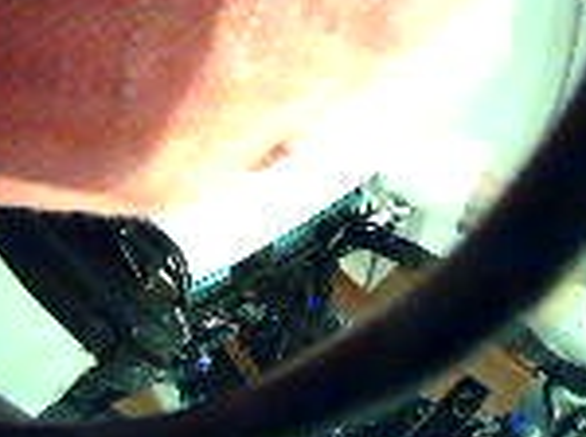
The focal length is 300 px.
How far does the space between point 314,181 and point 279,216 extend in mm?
35

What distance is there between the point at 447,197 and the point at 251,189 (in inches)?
9.68

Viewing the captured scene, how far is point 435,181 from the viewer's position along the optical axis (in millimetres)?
336

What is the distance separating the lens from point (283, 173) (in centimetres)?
19.1

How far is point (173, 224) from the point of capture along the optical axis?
15.8 centimetres

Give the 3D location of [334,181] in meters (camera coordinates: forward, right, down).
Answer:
(0.241, 0.032, -0.028)

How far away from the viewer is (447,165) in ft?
1.084

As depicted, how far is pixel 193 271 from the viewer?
0.650ft

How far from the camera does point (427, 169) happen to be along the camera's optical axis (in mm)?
340

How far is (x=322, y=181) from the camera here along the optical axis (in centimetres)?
23.0

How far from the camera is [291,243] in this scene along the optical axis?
0.363m

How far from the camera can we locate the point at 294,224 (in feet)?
0.791

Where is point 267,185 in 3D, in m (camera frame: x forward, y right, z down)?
(0.188, -0.015, -0.020)

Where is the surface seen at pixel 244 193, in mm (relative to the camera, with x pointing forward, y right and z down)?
(179, -28, -14)
